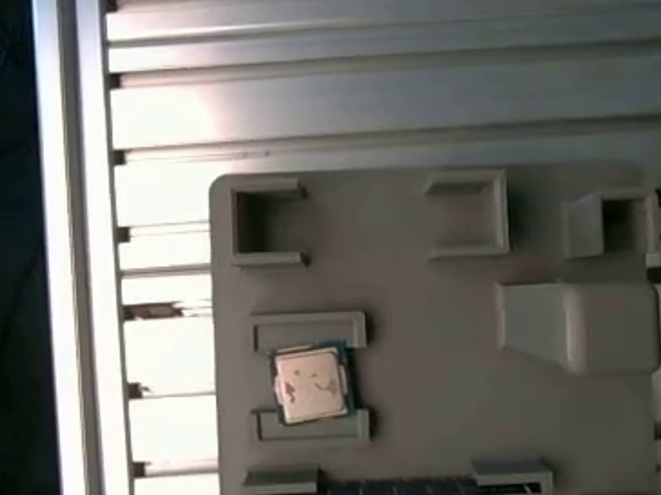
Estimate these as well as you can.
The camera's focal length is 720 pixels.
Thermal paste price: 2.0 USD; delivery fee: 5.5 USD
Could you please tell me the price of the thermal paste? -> The thermal paste costs 2.0 USD.
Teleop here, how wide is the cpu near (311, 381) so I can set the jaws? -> About 3.6 cm, judging by the image.
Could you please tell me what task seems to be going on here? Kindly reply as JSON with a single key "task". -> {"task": "handling or placing computer parts in a holder"}
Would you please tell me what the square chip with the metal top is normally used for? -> Running a computer's calculations
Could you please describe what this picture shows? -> A square computer chip with a metal top sits between two raised holders on a grey plastic tray, which rests on a ribbed metal surface.
